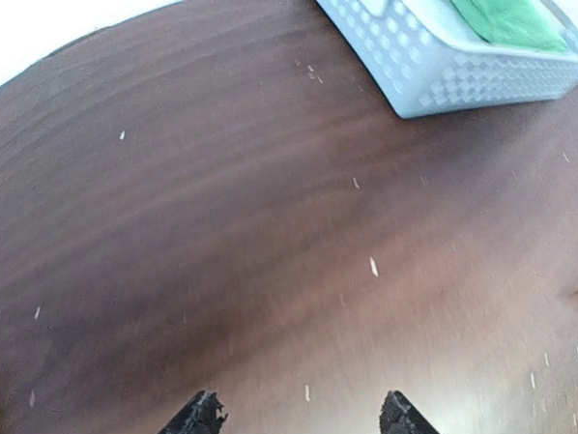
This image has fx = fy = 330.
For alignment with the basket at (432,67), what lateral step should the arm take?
right by 8.0 centimetres

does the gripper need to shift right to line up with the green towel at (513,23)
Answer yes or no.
yes

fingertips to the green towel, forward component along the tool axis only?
25.4 centimetres

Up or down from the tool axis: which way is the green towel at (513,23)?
up

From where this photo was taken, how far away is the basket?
16.5 centimetres

